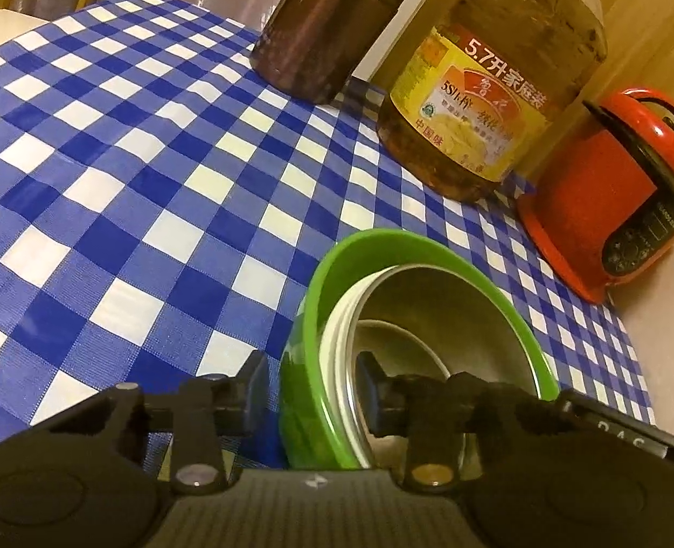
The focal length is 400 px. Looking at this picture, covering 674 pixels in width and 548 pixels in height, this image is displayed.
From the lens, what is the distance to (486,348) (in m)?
0.187

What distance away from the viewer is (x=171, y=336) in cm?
17.2

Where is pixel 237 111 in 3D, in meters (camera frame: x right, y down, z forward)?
(-0.085, -0.140, 0.319)

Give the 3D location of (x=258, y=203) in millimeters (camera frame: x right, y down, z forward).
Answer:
(-52, -46, 261)

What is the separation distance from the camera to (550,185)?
0.474m

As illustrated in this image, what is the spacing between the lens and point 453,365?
0.651ft

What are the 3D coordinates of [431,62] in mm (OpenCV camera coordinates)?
(98, -212, 358)

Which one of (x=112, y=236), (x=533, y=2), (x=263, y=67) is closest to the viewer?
(x=112, y=236)

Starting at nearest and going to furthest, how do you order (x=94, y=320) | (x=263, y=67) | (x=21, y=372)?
(x=21, y=372), (x=94, y=320), (x=263, y=67)

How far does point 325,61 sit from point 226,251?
26.9 cm

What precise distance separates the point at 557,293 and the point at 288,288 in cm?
37.0

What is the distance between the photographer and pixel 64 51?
0.799ft

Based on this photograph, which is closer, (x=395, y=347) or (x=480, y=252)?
(x=395, y=347)

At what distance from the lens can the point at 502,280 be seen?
38.1cm

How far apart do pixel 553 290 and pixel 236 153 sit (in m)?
0.394

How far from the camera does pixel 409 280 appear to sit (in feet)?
0.573

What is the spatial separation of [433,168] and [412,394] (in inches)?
13.49

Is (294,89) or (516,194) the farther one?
(516,194)

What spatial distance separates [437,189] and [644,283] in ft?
1.411

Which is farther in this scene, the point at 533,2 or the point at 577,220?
the point at 577,220

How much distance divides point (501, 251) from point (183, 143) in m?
0.340

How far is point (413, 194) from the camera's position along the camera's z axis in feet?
1.278

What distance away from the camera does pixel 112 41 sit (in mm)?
288
